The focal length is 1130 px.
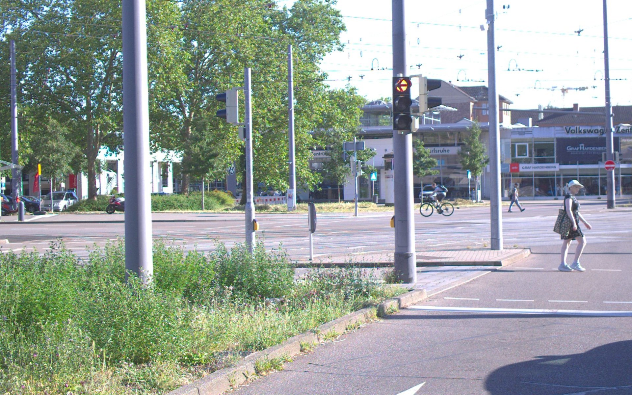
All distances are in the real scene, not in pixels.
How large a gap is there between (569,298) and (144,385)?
28.8 ft

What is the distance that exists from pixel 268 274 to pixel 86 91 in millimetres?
60480

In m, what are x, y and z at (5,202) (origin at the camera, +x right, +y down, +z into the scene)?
(-15.81, 0.47, 57.73)

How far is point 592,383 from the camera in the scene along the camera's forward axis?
8708 mm

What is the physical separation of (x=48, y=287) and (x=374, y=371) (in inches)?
125

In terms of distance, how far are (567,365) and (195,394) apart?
3.64 m

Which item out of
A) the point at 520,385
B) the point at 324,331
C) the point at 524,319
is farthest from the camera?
the point at 524,319

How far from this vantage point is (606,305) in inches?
571

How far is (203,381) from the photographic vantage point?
8075 mm

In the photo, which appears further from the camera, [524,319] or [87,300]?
[524,319]

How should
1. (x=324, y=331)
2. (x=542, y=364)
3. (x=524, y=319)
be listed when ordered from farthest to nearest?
(x=524, y=319) → (x=324, y=331) → (x=542, y=364)

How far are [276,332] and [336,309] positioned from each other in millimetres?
1505

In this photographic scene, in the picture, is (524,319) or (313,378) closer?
(313,378)

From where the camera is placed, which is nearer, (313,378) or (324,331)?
(313,378)

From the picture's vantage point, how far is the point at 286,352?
9.45m

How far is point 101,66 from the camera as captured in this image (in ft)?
237

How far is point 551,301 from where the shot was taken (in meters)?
15.1

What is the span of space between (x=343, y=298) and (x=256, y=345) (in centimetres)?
255

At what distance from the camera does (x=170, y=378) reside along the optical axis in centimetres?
805

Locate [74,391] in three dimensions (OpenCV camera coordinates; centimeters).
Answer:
(-160, 131, 751)

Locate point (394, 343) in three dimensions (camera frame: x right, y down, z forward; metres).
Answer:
(0.77, 1.43, 10.83)

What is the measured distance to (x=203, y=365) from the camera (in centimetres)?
892

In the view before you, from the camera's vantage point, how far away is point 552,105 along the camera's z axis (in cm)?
6587
